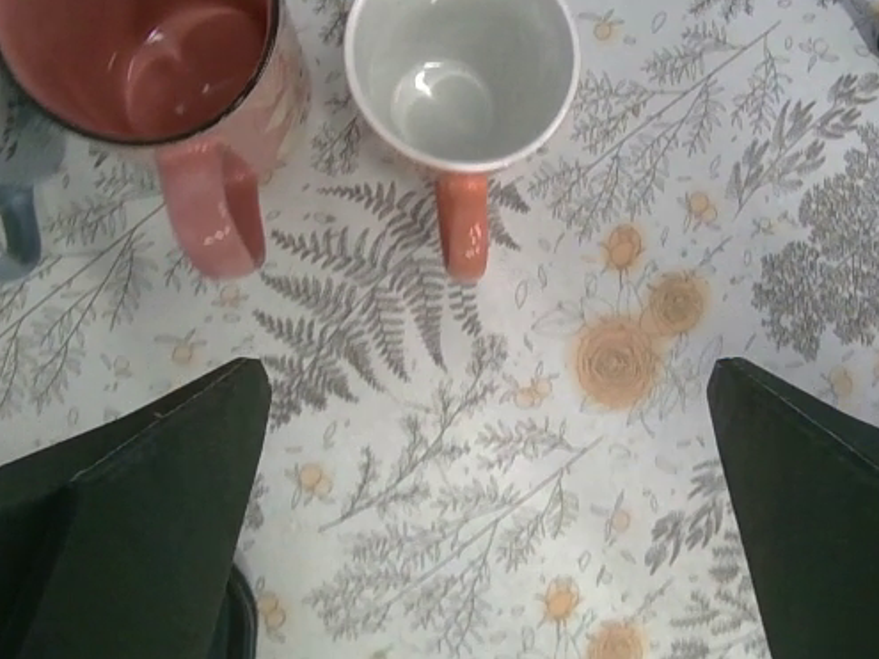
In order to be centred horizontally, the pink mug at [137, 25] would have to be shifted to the right.
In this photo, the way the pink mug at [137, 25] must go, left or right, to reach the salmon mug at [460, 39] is right.
